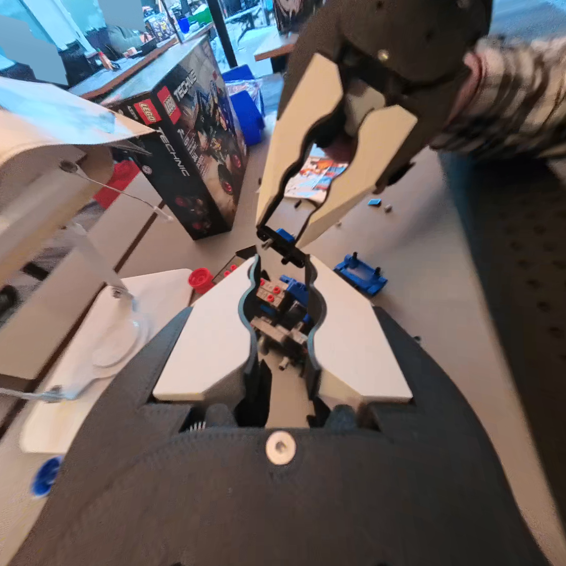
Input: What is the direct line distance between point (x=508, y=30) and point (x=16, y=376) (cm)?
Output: 356.5 cm
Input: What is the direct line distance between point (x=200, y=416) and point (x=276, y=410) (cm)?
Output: 17.3 cm
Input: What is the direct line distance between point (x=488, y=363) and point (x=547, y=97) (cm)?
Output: 23.2 cm
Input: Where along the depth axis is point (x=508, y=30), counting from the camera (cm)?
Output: 197.5 cm
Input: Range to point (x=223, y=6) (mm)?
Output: 4126 mm
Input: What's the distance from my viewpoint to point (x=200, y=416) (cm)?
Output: 6.4 cm
